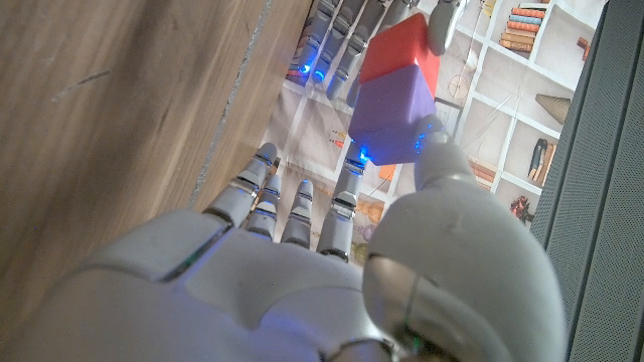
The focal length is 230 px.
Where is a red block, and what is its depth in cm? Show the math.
Pixel: (398, 46)
Opposite edges: (369, 45), (437, 56)
Span in the image = sqrt((437 - 369)^2 + (56 - 45)^2) = 69 px
Physical span ≈ 4.4 cm
Depth = focal length * physical span / span in the image = 230 * 4.4 / 69 = 14.7 cm
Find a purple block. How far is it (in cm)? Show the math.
Pixel: (394, 104)
Opposite edges: (351, 136), (433, 104)
Span in the image = sqrt((433 - 351)^2 + (136 - 104)^2) = 88 px
Physical span ≈ 5.1 cm
Depth = focal length * physical span / span in the image = 230 * 5.1 / 88 = 13.3 cm
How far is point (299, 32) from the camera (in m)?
0.584
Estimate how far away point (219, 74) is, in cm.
28.0
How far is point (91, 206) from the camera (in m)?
0.170
